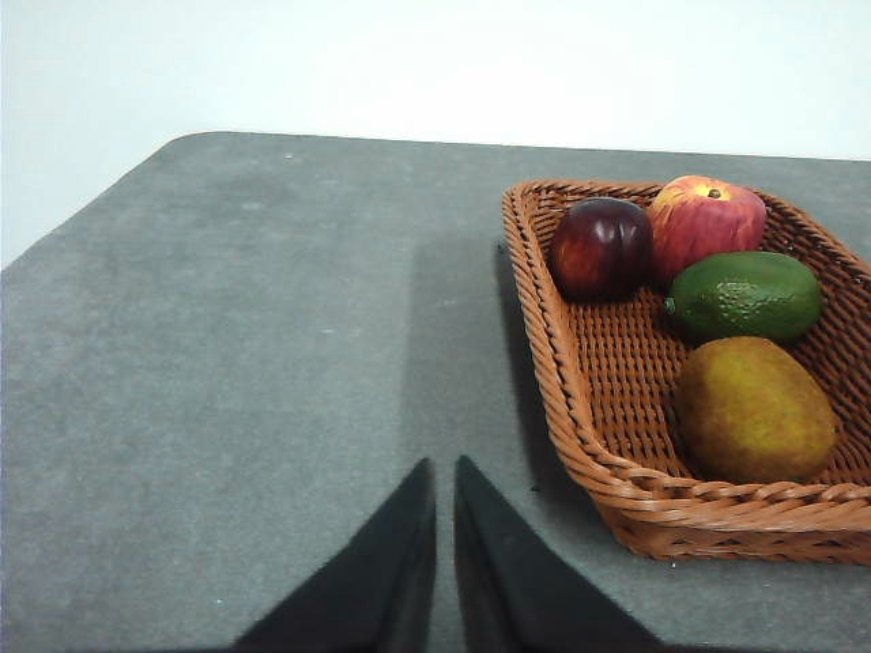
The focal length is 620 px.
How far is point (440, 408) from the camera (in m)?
0.32
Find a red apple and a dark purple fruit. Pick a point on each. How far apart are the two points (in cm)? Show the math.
Red apple: at (702, 216), depth ~ 36.6 cm
Dark purple fruit: at (603, 238), depth ~ 36.5 cm
Gap across the image ~ 6.0 cm
Depth gap = 36.6 - 36.5 = 0.1 cm
Distance = sqrt(gap across the image**2 + depth gap**2) = sqrt(6.0**2 + 0.1**2) = 6.0 cm
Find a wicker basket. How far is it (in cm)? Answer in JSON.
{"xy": [609, 359], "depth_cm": 34.4}
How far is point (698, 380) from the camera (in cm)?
27.2
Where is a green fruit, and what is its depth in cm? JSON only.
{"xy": [732, 293], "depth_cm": 32.8}
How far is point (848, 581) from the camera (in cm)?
24.2
